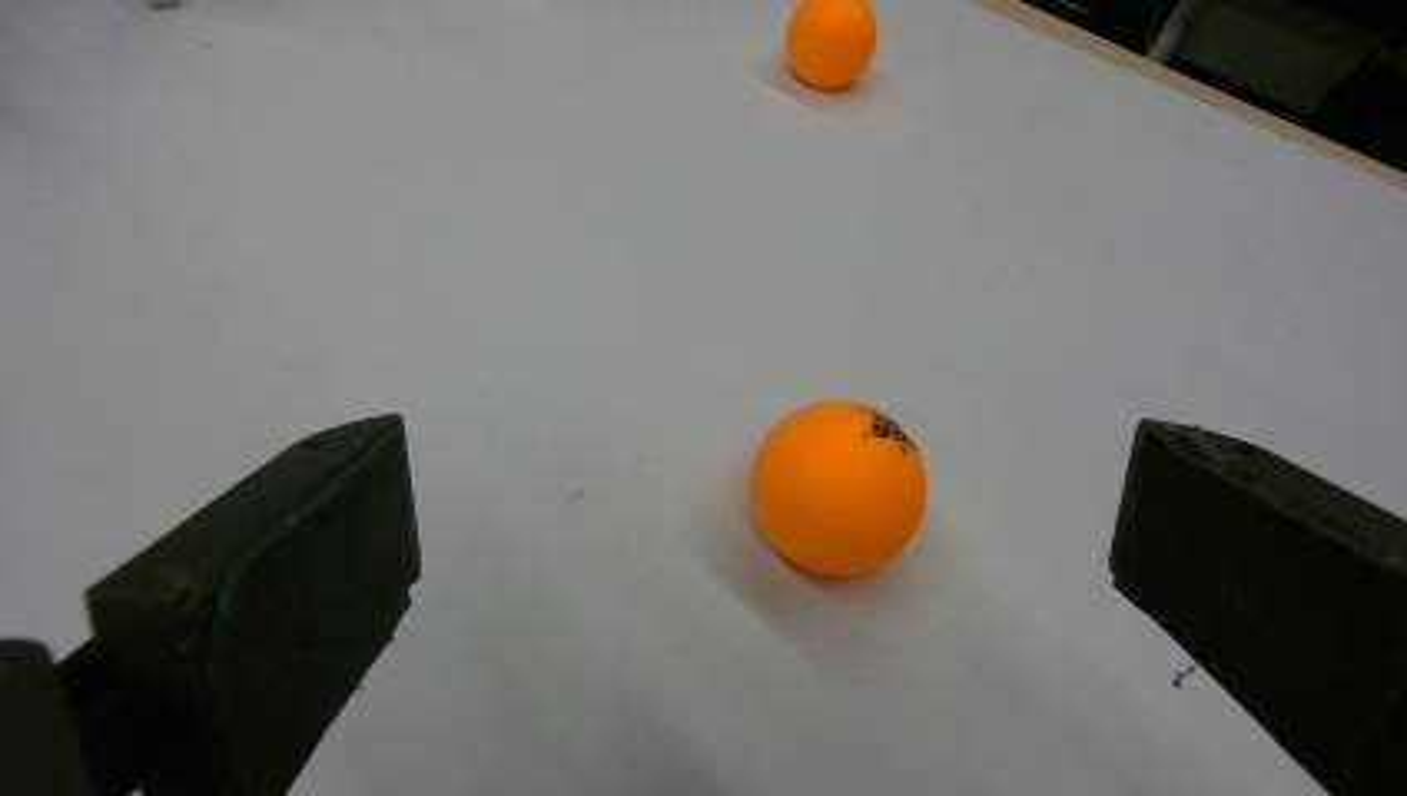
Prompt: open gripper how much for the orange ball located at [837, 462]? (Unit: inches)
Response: I'd put it at 1.5 in.

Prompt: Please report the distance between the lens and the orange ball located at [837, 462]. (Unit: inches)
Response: 5.9 in, roughly.

